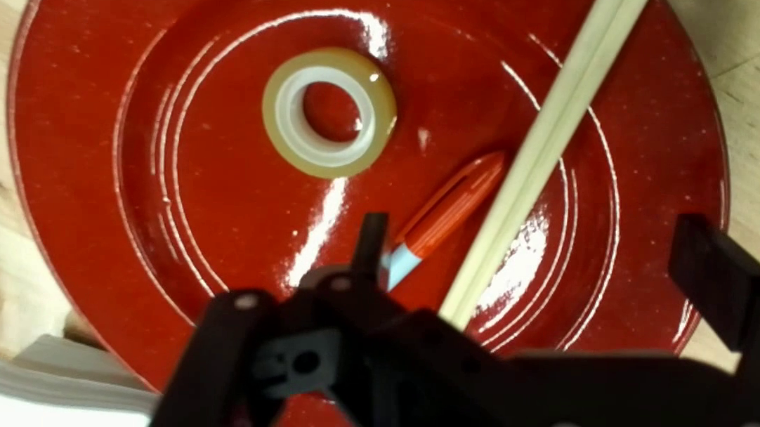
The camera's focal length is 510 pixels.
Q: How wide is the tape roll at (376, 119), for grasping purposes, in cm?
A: 5.0 centimetres.
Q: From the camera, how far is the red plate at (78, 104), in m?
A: 0.189 metres.
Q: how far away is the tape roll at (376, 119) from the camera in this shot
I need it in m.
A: 0.179 metres.
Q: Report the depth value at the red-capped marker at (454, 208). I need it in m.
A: 0.190 metres.
